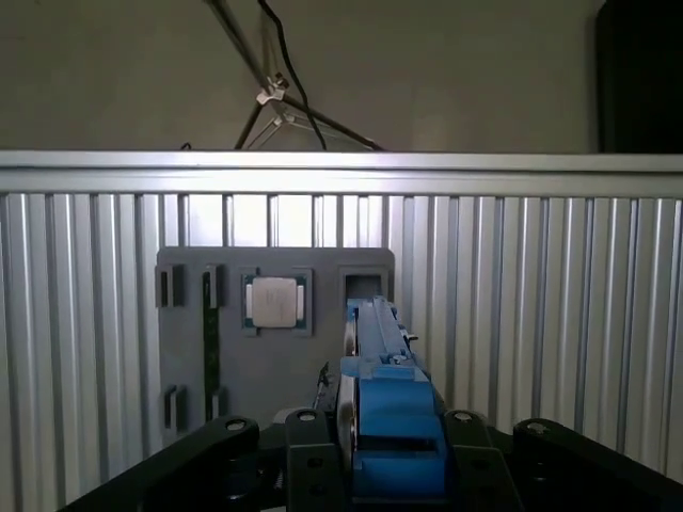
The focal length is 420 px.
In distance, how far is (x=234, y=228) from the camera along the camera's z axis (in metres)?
0.37

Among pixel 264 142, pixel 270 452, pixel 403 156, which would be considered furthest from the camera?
pixel 264 142

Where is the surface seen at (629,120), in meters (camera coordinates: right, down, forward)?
(0.727, -0.353, 1.054)

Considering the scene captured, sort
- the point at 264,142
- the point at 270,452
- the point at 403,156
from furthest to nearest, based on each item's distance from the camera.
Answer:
the point at 264,142 → the point at 403,156 → the point at 270,452

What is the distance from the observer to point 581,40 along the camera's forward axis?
3.663 ft

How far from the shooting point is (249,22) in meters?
1.11

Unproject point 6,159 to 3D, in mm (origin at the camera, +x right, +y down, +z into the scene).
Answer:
(-294, -86, 361)

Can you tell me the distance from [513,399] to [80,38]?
136.4 centimetres

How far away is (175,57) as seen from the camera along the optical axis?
1.13m

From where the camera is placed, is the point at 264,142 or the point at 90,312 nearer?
the point at 90,312

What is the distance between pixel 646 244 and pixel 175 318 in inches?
16.59

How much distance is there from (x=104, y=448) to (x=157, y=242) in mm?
198

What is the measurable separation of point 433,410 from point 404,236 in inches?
10.77

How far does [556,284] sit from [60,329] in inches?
17.58

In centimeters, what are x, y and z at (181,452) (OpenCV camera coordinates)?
(-3.3, 4.0, 8.6)

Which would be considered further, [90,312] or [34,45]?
[34,45]

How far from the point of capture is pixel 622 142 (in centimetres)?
105.7

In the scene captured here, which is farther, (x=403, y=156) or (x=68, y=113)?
(x=68, y=113)

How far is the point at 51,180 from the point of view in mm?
364

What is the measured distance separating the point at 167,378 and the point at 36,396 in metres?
0.12

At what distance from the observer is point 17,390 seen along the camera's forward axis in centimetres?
37.8

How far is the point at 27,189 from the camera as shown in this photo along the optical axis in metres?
0.36

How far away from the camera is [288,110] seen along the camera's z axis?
1050 mm
